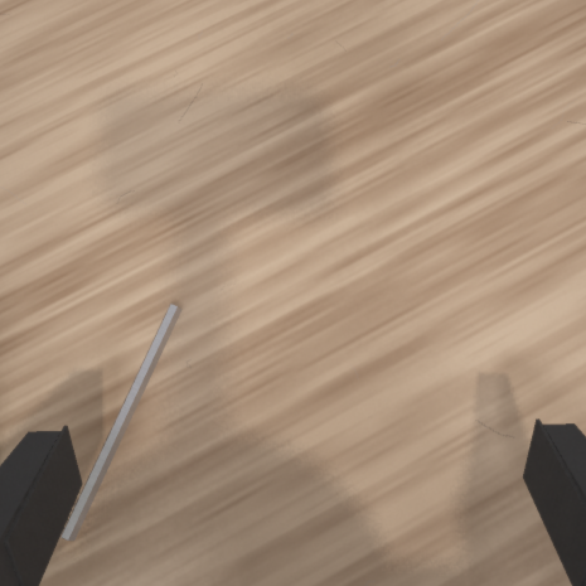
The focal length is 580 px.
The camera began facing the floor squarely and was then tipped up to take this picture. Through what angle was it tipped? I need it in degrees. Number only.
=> 15
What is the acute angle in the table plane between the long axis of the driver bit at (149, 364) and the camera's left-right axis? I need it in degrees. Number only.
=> 68
